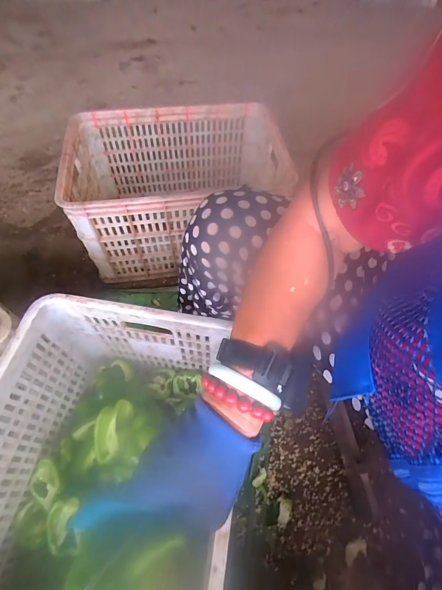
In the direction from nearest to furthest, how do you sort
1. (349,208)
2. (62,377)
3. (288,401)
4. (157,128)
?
(349,208) → (288,401) → (62,377) → (157,128)

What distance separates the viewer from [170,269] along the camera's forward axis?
34.01 inches

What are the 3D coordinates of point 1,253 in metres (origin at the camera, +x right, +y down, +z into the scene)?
(-0.676, -0.127, 0.950)

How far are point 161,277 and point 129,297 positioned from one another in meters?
0.105

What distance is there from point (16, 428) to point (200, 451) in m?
0.397

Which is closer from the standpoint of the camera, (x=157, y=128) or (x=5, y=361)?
(x=5, y=361)

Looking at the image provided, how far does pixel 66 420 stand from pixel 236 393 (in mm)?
523

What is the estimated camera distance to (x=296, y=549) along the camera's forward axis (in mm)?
572

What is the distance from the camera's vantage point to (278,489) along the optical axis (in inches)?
24.19

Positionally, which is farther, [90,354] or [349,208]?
[90,354]

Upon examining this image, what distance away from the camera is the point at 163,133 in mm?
873

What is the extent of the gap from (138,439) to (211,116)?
2.674 ft

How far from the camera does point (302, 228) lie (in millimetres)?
282

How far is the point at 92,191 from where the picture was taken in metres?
0.853

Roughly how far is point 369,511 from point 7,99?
198.7cm

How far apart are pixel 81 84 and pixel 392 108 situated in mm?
1696

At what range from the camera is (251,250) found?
33.9 cm

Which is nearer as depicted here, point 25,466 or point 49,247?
point 25,466

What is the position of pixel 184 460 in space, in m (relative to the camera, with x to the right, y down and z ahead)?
(-0.028, 0.127, 0.237)

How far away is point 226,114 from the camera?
85.3 centimetres

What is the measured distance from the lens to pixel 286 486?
0.618 m

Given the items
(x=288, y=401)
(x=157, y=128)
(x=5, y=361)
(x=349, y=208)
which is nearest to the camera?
(x=349, y=208)

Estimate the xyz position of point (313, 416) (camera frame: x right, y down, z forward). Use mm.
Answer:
(209, 273, 693)
